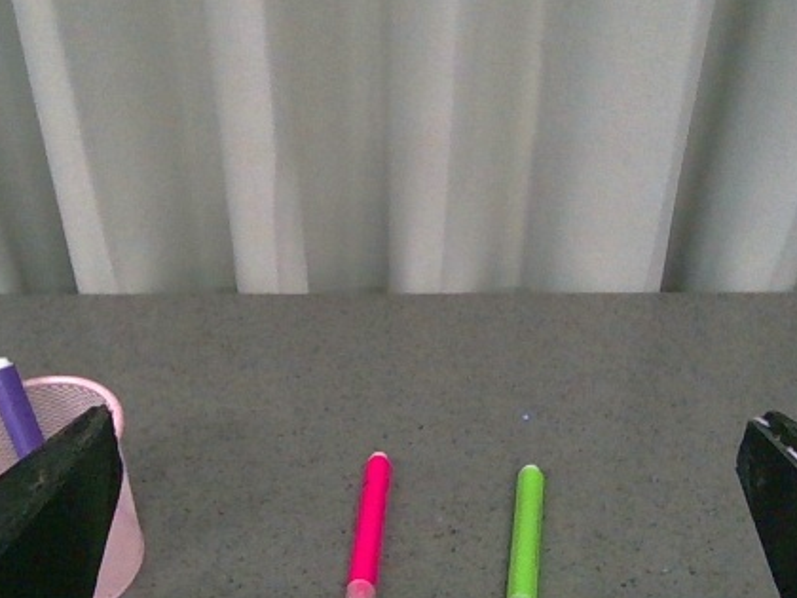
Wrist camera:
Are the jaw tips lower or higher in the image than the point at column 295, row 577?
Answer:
In the image, the jaw tips appear higher than the point at column 295, row 577.
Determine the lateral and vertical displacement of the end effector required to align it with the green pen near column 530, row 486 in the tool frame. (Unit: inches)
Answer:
Move 3.8 inches to the right and 10.7 inches down to align with the green pen near column 530, row 486.
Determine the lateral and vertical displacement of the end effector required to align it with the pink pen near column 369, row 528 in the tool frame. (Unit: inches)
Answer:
Move 0.0 inches to the left and 10.8 inches down to align with the pink pen near column 369, row 528.
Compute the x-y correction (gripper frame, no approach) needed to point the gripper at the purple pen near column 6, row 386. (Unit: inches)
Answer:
The in-plane displacement from the gripper axis to the purple pen near column 6, row 386 amounts to 6.4 inches to the left and 5.7 inches down.
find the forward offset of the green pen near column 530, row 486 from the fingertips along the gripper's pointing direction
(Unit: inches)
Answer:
The green pen near column 530, row 486 is 9.8 inches ahead.
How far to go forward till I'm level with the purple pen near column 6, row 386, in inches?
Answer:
7.2 inches or so.
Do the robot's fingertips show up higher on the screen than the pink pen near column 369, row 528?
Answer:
Yes.
